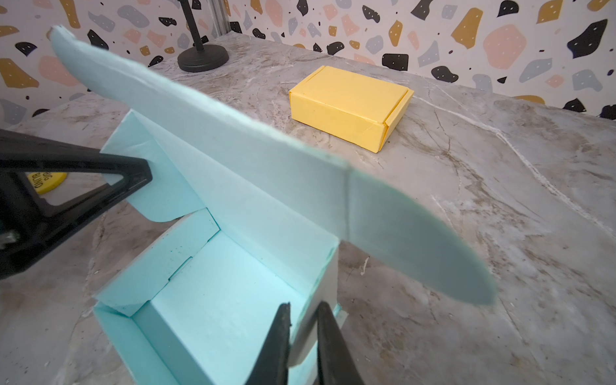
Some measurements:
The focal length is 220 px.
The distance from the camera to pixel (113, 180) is 0.138 meters.
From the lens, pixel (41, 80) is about 0.431 meters away.
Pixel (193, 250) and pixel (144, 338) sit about 0.070 meters from each other.
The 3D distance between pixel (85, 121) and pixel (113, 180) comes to 0.379 meters.
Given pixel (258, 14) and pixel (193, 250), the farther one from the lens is pixel (258, 14).
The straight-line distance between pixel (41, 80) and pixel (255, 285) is 0.614 meters.
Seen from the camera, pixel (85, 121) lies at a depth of 0.381 meters.
